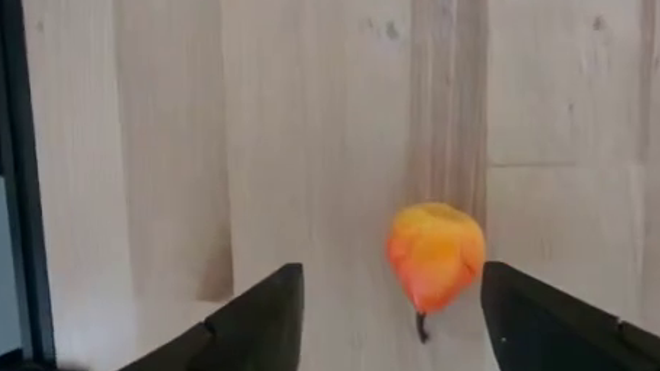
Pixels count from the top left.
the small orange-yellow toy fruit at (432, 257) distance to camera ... 14 cm
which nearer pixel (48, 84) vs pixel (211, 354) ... Pixel (211, 354)
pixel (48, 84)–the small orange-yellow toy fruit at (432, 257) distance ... 18 cm
